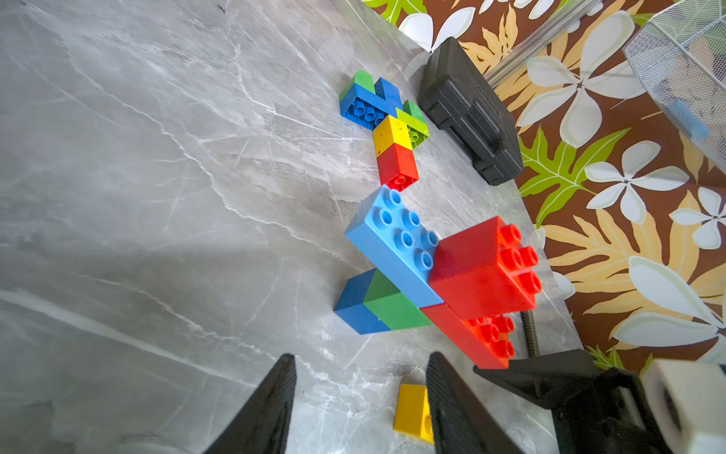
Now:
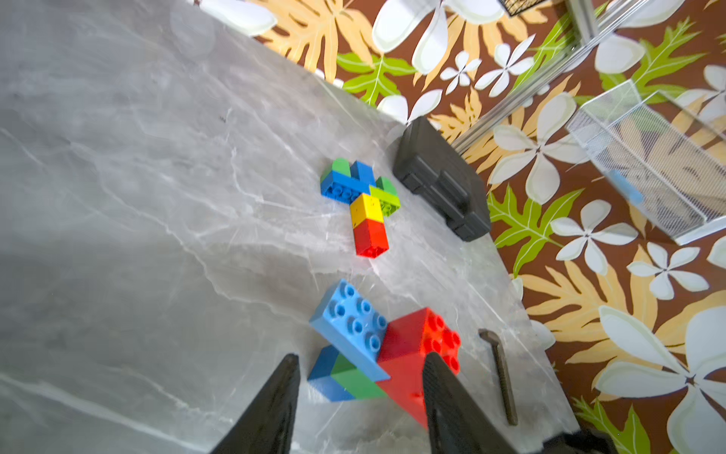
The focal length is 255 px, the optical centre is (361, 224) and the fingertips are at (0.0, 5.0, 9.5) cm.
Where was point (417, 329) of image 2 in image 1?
[484, 242]
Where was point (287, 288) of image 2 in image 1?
[308, 213]
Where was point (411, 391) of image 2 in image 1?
[467, 318]
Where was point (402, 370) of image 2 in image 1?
[456, 294]
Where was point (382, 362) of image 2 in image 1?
[434, 283]
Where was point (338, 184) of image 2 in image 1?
[361, 101]
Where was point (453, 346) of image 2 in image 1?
[532, 262]
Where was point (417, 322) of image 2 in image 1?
[484, 234]
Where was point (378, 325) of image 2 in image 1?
[429, 242]
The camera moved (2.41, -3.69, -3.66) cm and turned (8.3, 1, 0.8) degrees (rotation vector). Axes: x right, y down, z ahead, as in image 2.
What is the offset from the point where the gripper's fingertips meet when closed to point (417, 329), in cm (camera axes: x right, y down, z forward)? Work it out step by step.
Match in image 1: (484, 242)
Lens distortion: small
Without the rotation = (484, 242) rotated by (-8.3, -1, -0.8) degrees = (482, 278)
Shift in x = 482 - 417 = 65 px
Pixels from centre = 482 - 361 = 121 px
Depth = (focal length * move right - pixels from centre * move ahead) / shift = (255 * 2.41 - 121 * (-3.66)) / 65 = (614.55 - (-442.86)) / 65 = 1057.41 / 65 = 16.3 cm
Right of the camera ≈ 3.6 cm
Down from the camera ≈ 6.3 cm
From the fingertips = (right, down, depth) - fingertips = (3.6, 6.3, 16.3) - (0.0, 5.0, 9.5) = (3.6, 1.3, 6.8) cm
Between the fingers? no
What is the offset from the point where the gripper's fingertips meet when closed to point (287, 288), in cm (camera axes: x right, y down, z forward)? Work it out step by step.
Match in image 1: (308, 213)
Lens distortion: small, but non-square pixels can throw off triangulation
Depth by eye ≈ 25.7 cm
Right of the camera ≈ -7.4 cm
Down from the camera ≈ 6.1 cm
From the fingertips = (right, down, depth) - fingertips = (-7.4, 6.1, 25.7) - (0.0, 5.0, 9.5) = (-7.4, 1.1, 16.2) cm
Between the fingers? no
